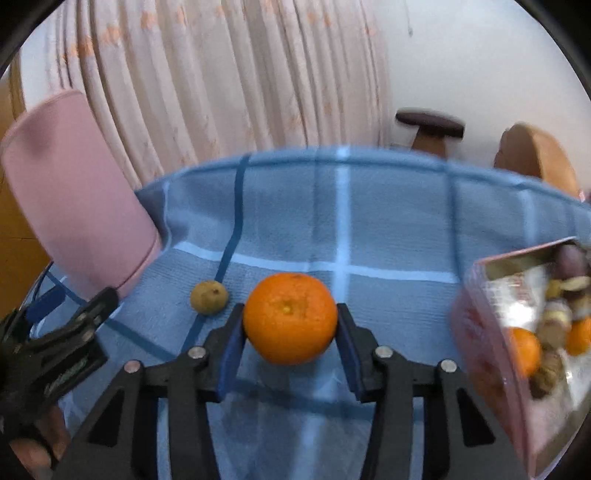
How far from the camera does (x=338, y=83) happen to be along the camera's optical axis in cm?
126.3

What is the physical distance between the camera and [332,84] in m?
1.213

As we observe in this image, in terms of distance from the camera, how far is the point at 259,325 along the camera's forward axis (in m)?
0.093

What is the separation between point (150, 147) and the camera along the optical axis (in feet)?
2.270

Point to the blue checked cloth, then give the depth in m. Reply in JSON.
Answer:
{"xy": [387, 229], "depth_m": 0.176}

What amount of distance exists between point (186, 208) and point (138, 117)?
737 millimetres

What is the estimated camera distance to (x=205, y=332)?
152 millimetres

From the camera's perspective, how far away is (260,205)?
21.3 centimetres

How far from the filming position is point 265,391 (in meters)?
0.115

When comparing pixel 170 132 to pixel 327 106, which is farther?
pixel 327 106

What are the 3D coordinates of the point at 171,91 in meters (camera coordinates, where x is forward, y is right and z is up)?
(0.635, -0.458, 0.635)

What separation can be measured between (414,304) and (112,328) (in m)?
0.252

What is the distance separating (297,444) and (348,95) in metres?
1.908

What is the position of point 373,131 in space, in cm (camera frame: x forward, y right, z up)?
(179.1, 79.5, 113.2)

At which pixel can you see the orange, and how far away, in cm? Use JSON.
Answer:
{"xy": [290, 318], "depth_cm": 9.2}

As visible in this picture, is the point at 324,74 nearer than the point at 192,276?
No

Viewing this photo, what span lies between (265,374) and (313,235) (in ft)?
0.401

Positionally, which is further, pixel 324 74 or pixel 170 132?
pixel 324 74

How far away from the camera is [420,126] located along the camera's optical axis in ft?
4.405
